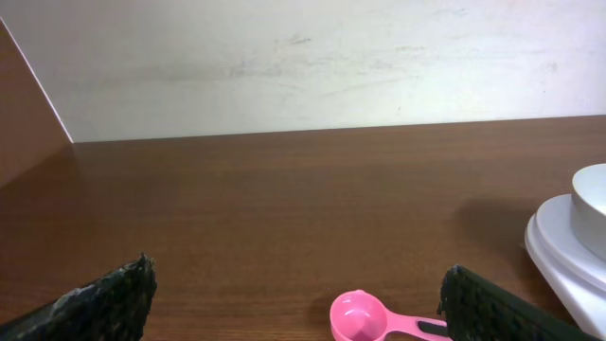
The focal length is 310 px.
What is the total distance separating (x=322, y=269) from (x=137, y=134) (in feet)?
1.731

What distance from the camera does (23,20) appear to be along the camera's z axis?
1.765 ft

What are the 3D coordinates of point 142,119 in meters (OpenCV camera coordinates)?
(-0.330, -0.105, 0.628)

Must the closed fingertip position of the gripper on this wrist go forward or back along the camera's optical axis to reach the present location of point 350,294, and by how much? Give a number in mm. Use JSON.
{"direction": "forward", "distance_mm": 162}

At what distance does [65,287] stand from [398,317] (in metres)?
0.330

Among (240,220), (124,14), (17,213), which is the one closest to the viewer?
(240,220)

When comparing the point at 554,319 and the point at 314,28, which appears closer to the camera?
the point at 554,319

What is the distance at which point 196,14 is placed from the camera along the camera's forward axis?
20.76 inches

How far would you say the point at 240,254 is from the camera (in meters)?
0.340

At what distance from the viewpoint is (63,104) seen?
0.617m

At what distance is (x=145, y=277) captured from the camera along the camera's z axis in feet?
0.296

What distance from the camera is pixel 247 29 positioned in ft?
1.761

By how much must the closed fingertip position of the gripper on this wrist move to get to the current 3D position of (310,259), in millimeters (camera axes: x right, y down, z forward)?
(8, 59, 231)

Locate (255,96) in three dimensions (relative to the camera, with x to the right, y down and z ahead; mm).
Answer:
(-93, -145, 595)

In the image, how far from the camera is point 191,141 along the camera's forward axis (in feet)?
2.019

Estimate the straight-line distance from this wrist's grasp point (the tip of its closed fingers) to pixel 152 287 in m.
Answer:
0.046

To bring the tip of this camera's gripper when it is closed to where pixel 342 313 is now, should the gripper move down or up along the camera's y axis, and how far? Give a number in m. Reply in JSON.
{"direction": "down", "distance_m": 0.084}

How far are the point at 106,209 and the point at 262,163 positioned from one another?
23.7 cm

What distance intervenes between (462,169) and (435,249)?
184 millimetres

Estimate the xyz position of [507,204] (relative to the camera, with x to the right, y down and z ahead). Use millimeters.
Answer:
(253, 41, 378)

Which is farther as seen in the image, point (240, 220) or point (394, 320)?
point (240, 220)

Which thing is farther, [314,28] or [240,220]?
[314,28]

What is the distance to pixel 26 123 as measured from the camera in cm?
55.8

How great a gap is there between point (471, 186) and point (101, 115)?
0.690 m

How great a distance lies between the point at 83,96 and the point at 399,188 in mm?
623

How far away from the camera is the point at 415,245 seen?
331mm

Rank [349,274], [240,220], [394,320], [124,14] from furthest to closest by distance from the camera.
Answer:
[124,14] → [240,220] → [349,274] → [394,320]
